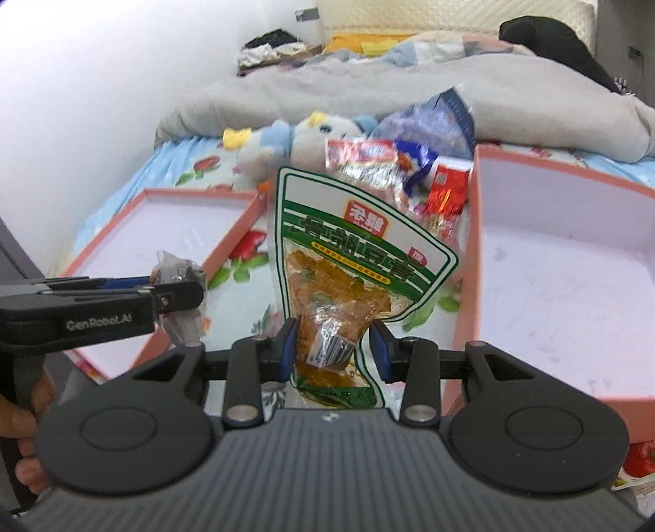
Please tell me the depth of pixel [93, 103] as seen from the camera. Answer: 816 millimetres
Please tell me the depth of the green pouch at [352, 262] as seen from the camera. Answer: 150 millimetres
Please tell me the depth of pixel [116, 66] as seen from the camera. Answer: 855 millimetres
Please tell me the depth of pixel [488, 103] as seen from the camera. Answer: 531 millimetres
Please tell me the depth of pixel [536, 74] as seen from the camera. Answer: 582 millimetres
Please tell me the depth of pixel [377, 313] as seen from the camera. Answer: 141 millimetres
